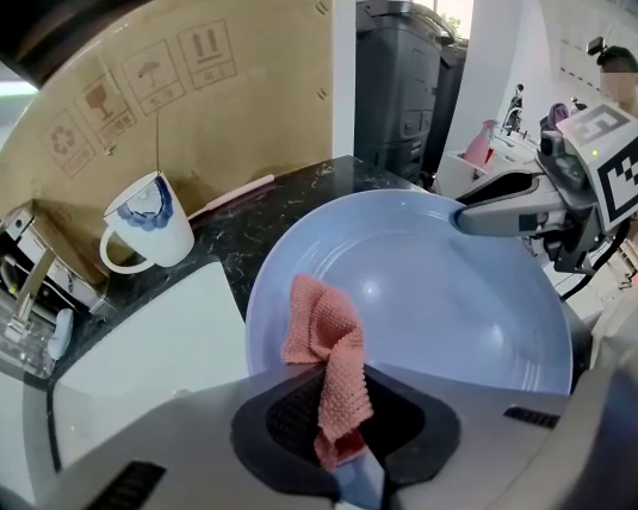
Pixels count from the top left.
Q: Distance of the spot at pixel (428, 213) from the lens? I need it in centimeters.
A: About 17.9 centimeters from the camera.
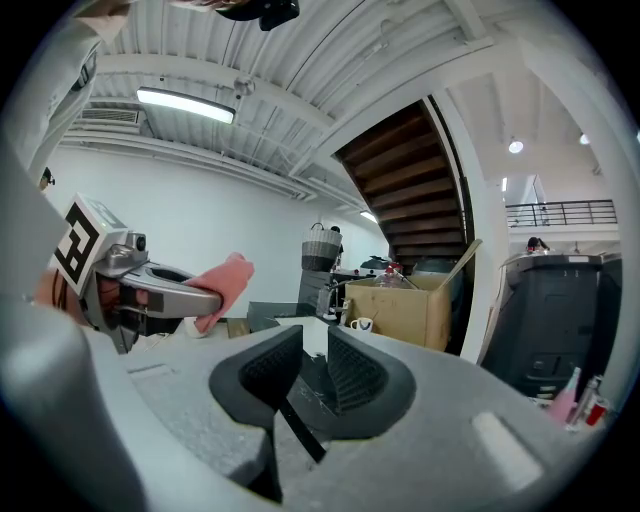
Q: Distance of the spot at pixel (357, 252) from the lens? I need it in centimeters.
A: About 394.2 centimeters from the camera.
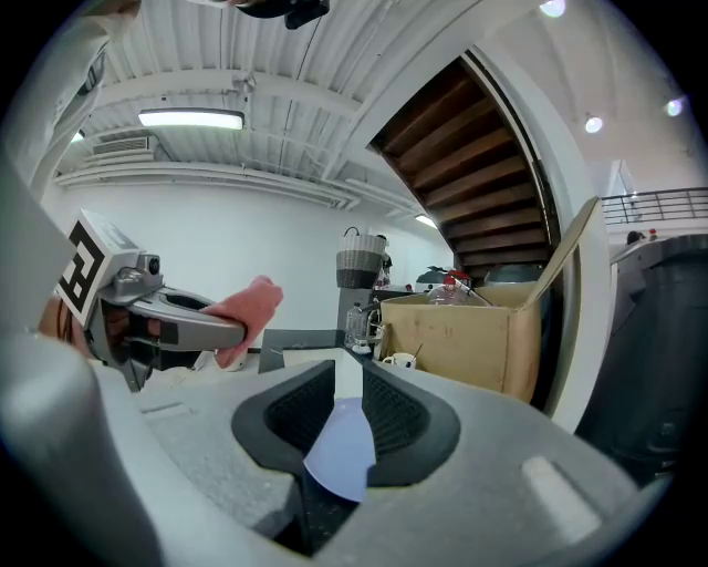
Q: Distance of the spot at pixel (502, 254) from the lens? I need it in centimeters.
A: About 172.7 centimeters from the camera.
